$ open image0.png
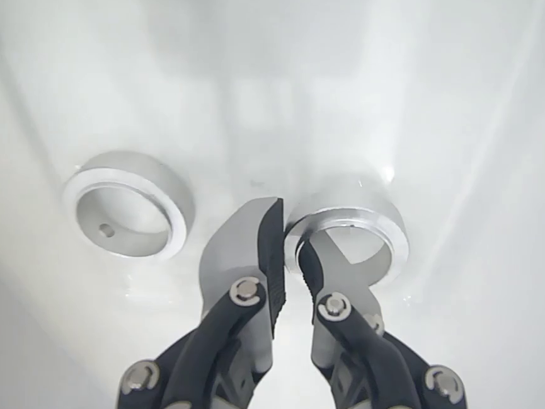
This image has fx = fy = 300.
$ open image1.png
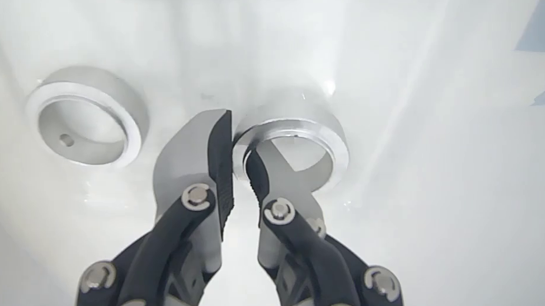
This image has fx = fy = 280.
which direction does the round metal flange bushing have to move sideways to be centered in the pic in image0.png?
Right.
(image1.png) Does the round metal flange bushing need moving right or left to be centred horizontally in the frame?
Right.
